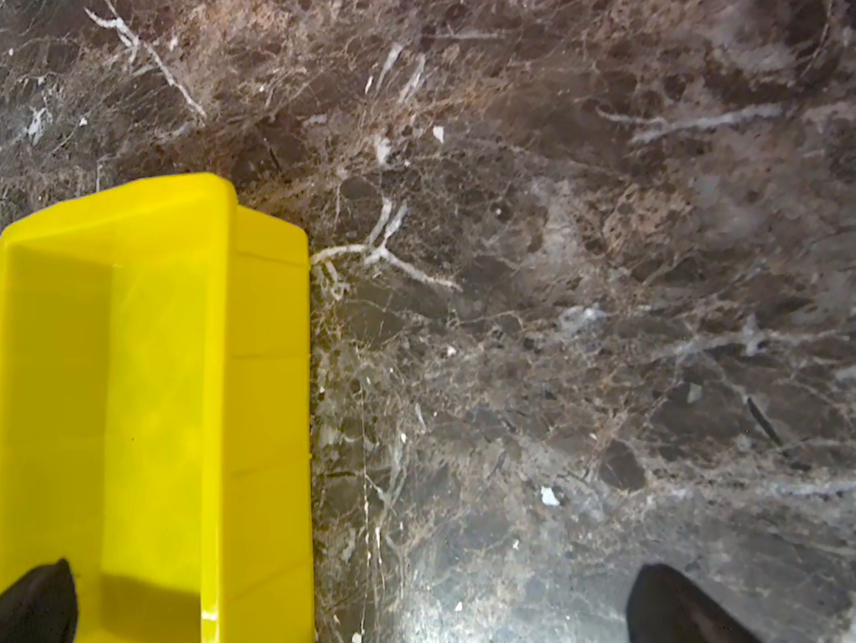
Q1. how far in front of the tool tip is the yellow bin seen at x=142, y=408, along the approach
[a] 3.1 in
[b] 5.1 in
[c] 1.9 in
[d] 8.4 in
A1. [d]

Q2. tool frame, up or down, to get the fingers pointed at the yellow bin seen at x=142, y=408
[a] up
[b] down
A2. [b]

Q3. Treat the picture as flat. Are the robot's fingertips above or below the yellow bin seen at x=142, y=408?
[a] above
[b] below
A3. [b]

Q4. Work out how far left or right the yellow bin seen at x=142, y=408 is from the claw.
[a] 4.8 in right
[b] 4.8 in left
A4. [b]

